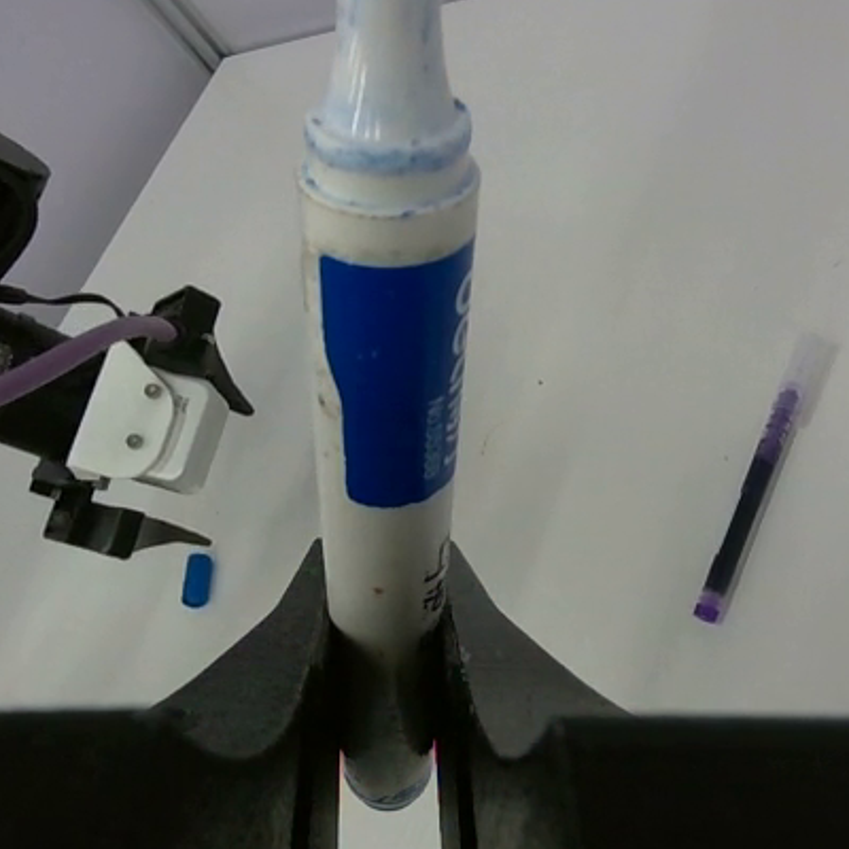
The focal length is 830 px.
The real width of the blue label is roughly 12 mm.
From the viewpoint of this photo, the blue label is 67 mm away.
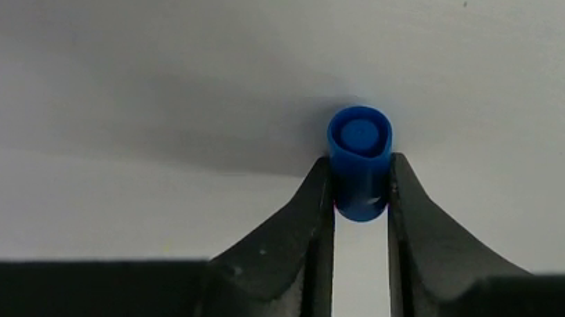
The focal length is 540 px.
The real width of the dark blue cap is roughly 14 mm.
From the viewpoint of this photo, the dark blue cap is 129 mm away.
